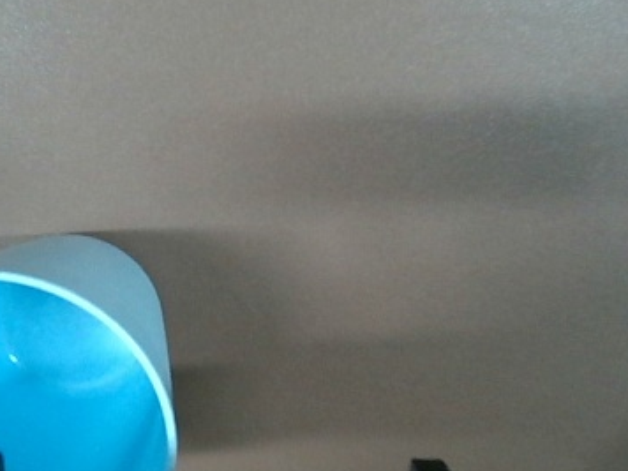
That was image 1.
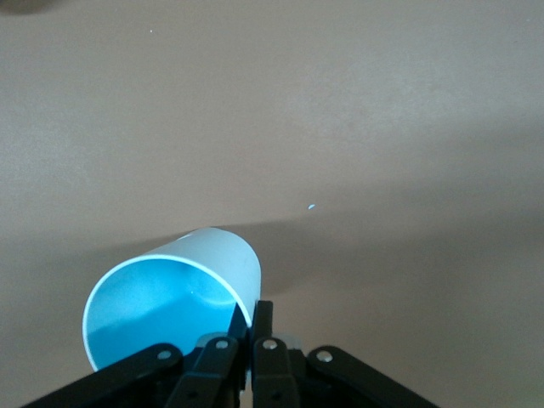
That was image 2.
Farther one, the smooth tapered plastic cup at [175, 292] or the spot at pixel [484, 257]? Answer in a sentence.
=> Given the smooth tapered plastic cup at [175, 292] and the spot at pixel [484, 257], the farther one from the lens is the spot at pixel [484, 257].
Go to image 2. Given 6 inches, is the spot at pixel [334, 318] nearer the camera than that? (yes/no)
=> no
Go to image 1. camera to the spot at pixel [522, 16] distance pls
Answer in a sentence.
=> The estimated depth of the spot at pixel [522, 16] from the camera is 8.4 inches.
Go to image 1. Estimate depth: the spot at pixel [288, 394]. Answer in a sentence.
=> The spot at pixel [288, 394] is at a depth of 9.1 inches.
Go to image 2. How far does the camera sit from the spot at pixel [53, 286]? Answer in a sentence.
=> Seen from the camera, the spot at pixel [53, 286] lies at a depth of 12.3 inches.
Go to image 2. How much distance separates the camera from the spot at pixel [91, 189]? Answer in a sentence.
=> Seen from the camera, the spot at pixel [91, 189] lies at a depth of 12.1 inches.
